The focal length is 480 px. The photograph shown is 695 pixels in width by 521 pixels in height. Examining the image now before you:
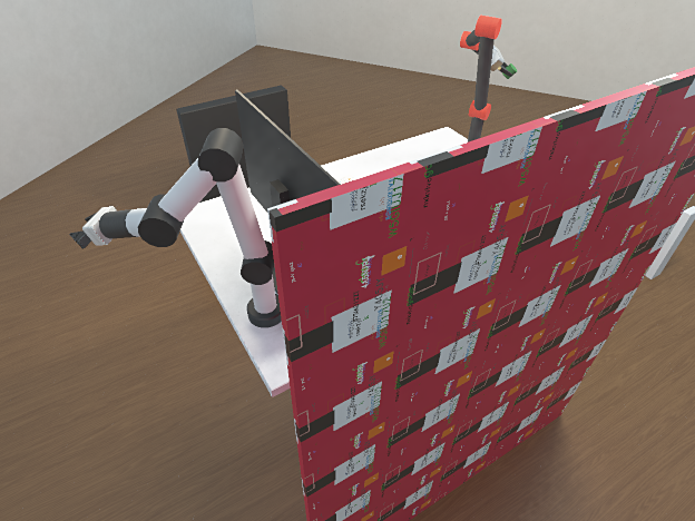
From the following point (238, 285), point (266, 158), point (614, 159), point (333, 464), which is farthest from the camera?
point (238, 285)

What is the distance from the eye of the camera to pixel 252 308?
119.9cm

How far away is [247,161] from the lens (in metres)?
1.36

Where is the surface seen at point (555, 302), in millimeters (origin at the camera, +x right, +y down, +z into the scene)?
(518, 104, 1198)

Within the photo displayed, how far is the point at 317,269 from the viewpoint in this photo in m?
0.65

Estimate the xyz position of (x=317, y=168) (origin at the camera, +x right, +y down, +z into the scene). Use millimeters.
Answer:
(-60, -186, 968)

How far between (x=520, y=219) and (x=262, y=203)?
2.528 ft

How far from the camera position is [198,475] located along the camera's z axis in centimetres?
183.3

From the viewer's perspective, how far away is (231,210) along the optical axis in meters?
0.98

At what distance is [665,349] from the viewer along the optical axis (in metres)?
2.30

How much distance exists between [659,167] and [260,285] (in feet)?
3.04

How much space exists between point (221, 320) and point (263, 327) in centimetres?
128.5

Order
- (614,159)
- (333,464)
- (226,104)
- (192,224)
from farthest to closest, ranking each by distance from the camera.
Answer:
(226,104)
(192,224)
(333,464)
(614,159)

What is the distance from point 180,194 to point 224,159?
0.357ft

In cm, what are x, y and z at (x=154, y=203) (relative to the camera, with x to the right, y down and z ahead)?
(-37.3, -11.1, 92.5)

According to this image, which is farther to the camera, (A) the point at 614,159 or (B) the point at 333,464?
(B) the point at 333,464

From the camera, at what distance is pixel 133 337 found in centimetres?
231.3

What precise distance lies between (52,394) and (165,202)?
1651 millimetres

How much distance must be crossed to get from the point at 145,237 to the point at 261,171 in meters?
0.45

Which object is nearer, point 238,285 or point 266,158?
point 266,158

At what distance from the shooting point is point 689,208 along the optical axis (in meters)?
2.37

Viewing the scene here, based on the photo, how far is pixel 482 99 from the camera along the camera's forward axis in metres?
1.60
